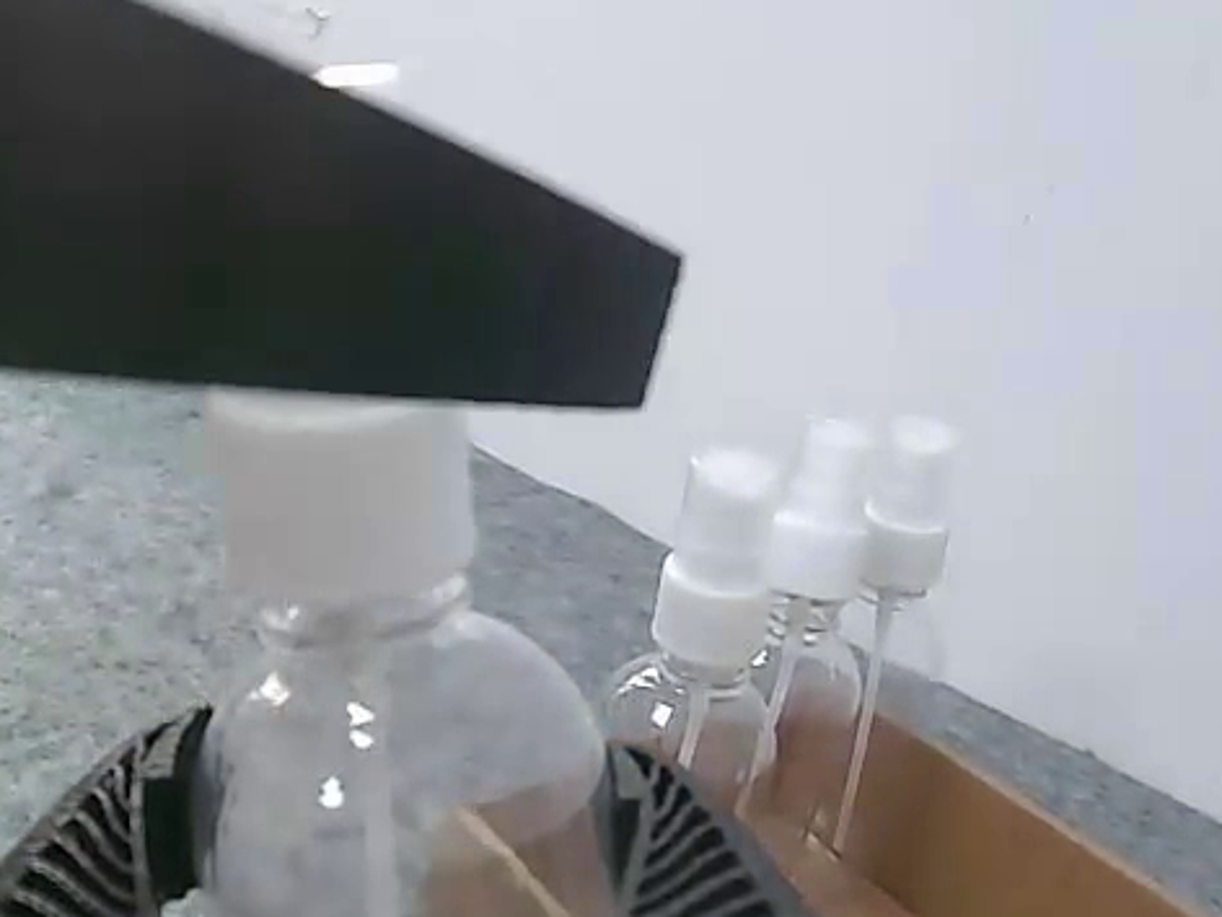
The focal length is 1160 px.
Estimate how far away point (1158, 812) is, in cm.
42.9
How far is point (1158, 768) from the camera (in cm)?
44.1
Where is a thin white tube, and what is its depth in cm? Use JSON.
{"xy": [884, 599], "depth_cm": 31.6}
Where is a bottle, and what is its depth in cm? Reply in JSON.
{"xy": [399, 773], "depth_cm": 10.3}
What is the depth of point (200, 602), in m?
0.438
